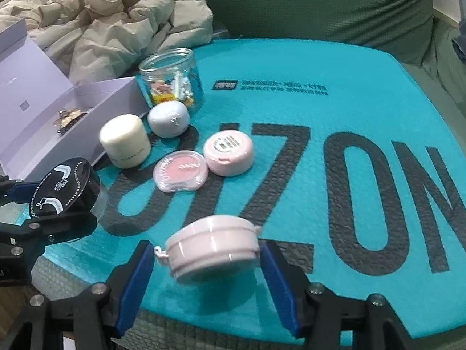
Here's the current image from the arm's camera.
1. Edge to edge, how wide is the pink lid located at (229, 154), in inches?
1.8 in
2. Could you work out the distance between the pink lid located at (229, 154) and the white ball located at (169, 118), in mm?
91 mm
